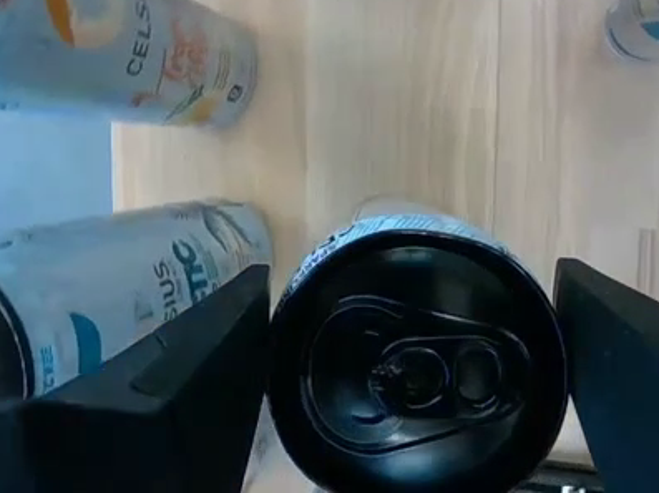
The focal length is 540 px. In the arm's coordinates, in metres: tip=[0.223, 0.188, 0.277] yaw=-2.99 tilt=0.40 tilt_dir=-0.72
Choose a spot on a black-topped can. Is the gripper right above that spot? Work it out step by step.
Black-topped can: pixel (415, 390)
Going straight down, the gripper lands at: (404, 292)
Offset right in the image ~ 0.005 m
Offset up in the image ~ -0.013 m
Image right, in the arm's axes = (cos(yaw), sin(yaw)) = (cos(-2.99), sin(-2.99)) = (-0.989, -0.151)
Image up, in the arm's axes = (-sin(yaw), cos(yaw)) = (0.151, -0.989)
Move = offset right * image right + offset up * image up = 0.005 * (-0.989, -0.151) + (-0.013) * (0.151, -0.989) = (-0.007, 0.012) m
New position = tip + move = (0.223, 0.188) + (-0.007, 0.012) = (0.216, 0.200) m
Length of the move = sqrt((-0.007)**2 + 0.012**2) = 0.014 m
Lined up (within 0.02 m)? 0.014 < 0.02, so yes
